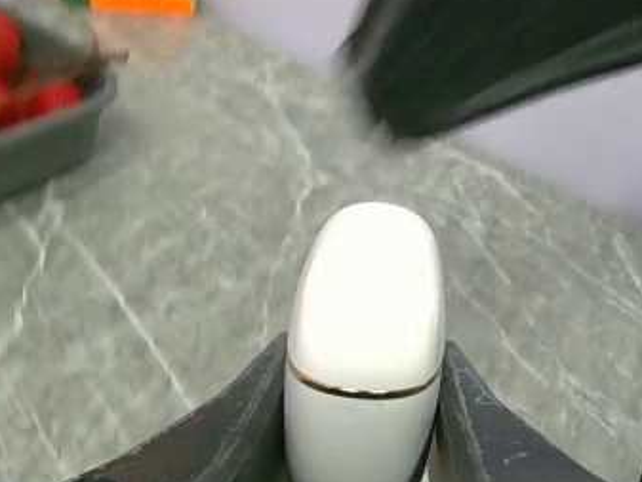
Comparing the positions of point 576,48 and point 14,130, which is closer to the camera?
point 576,48

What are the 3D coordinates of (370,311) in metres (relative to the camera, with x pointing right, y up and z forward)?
(0.007, -0.010, 0.107)

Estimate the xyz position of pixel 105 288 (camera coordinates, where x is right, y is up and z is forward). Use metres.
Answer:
(-0.134, -0.030, 0.486)

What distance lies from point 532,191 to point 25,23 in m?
0.461

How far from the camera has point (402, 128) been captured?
4.47 inches

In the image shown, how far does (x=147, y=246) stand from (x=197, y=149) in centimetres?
14.0

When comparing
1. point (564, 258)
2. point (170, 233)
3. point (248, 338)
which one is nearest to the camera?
point (248, 338)

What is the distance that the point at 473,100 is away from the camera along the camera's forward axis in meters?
0.113

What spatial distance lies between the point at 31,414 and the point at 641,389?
0.389 meters

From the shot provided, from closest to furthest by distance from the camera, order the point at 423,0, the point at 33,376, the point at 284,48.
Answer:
the point at 423,0
the point at 33,376
the point at 284,48

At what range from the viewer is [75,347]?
17.40 inches

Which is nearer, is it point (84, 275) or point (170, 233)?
point (84, 275)

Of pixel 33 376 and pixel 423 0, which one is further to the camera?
pixel 33 376

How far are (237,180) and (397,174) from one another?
15.0 cm

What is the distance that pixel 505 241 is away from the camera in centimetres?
62.5

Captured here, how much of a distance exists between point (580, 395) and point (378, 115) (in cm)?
42.9

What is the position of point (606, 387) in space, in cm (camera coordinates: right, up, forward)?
(19.9, -10.2, 49.8)

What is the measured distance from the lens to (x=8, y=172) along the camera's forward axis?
0.515 meters

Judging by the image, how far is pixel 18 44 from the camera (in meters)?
0.565

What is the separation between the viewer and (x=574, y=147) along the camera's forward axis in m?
0.741

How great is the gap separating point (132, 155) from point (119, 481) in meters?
0.559

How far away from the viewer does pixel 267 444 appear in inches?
3.88

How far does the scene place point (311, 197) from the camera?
0.617 meters
